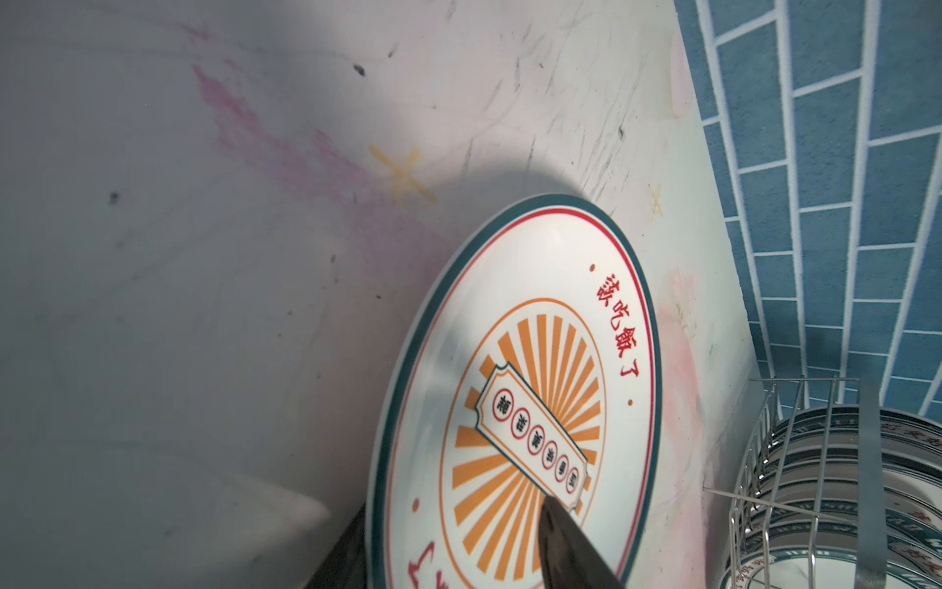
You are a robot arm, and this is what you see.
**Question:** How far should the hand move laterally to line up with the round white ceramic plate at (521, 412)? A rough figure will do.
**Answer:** Right: 1 inch

